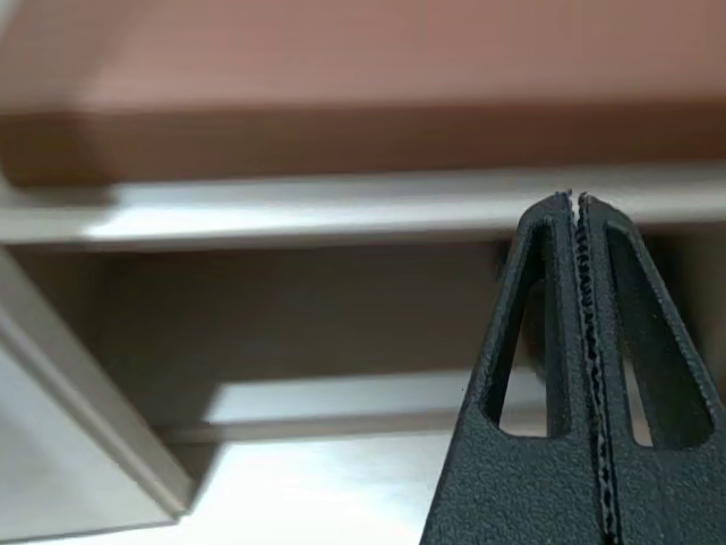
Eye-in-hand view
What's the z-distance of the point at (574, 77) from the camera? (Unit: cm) 57.0 cm.
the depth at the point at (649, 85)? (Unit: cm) 56.2 cm.
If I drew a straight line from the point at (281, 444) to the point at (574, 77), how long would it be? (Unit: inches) 24.1 in.
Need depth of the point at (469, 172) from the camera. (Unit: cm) 63.7 cm.
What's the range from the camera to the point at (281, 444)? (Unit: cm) 96.8 cm.
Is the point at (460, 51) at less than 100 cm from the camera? Yes.
